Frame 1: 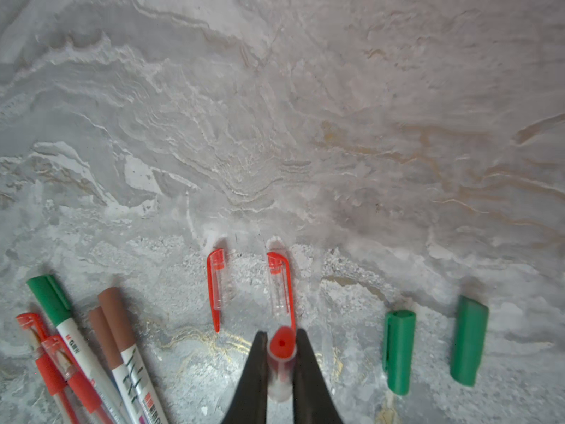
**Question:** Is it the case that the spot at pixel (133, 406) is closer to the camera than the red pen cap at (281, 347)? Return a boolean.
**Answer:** false

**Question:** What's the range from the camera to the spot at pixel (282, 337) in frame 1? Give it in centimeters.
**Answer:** 8.5 cm

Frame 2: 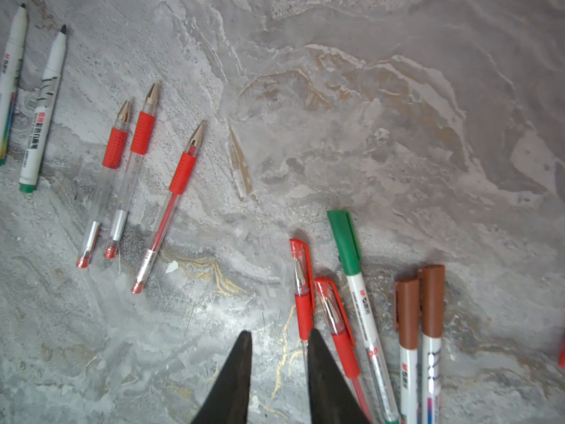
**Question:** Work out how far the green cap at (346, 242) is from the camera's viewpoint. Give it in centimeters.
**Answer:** 15.5 cm

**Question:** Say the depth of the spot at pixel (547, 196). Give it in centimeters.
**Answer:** 14.3 cm

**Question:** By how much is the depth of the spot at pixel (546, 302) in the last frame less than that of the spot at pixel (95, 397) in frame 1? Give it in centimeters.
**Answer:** 3.3 cm

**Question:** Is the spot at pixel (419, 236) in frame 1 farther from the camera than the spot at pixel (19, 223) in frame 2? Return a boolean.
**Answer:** false

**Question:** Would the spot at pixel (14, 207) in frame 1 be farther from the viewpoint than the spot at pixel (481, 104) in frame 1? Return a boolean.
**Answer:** true

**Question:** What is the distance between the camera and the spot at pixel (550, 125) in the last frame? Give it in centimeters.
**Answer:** 14.1 cm

